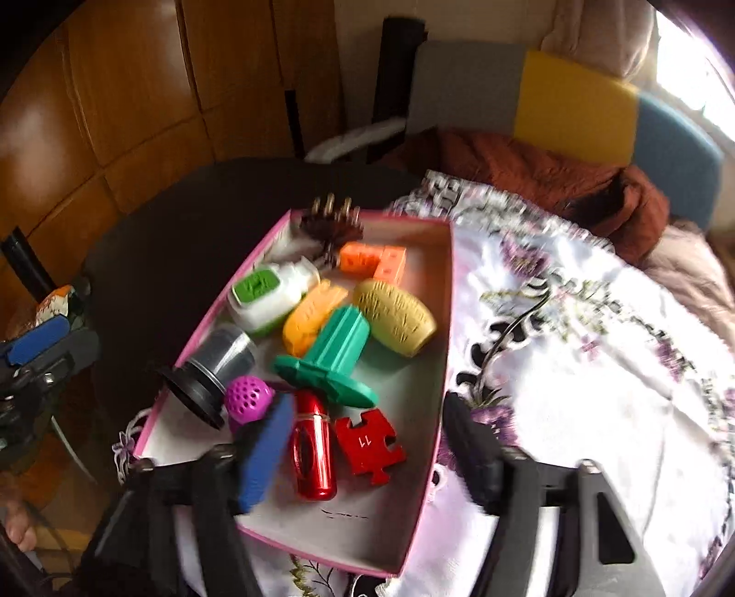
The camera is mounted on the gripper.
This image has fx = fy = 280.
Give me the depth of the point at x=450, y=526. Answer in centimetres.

12.9 centimetres.

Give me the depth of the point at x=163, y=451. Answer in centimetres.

15.3 centimetres.

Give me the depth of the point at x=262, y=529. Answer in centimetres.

13.1 centimetres.

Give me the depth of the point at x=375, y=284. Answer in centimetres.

21.5 centimetres.

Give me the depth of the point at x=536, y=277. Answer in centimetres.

25.6 centimetres.

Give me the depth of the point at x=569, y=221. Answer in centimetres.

43.8 centimetres.

